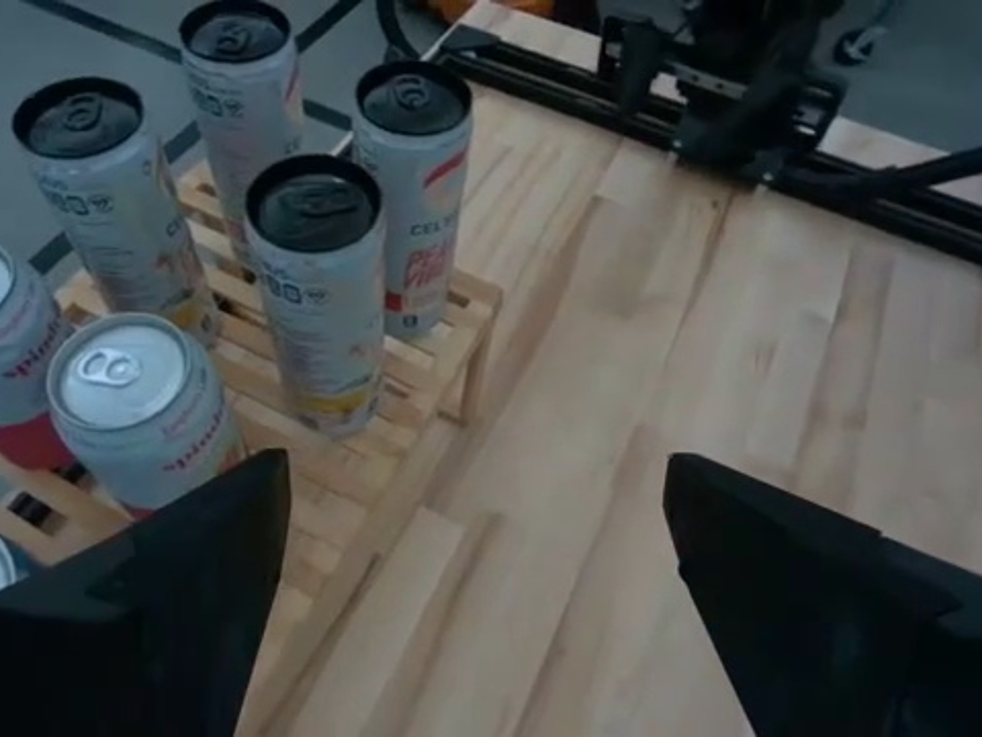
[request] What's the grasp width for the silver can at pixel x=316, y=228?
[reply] 50 millimeters
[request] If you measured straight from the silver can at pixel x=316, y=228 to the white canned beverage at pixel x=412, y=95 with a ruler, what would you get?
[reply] 96 millimeters
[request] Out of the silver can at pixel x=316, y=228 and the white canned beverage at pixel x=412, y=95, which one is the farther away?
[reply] the white canned beverage
